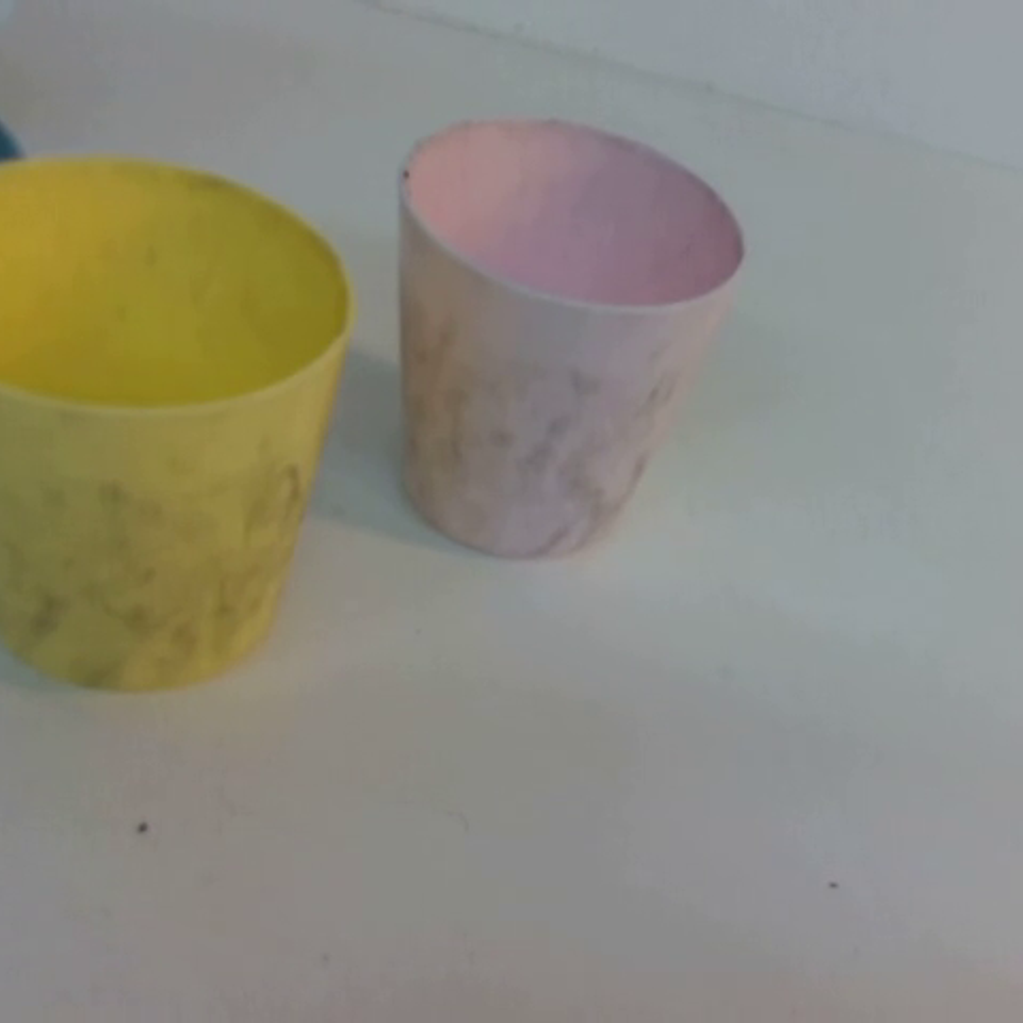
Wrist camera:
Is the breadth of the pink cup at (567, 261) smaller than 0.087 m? Yes.
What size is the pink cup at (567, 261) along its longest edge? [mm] 105 mm.
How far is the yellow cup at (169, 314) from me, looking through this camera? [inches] 10.8 in.
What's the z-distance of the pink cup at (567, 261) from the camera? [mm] 333 mm.
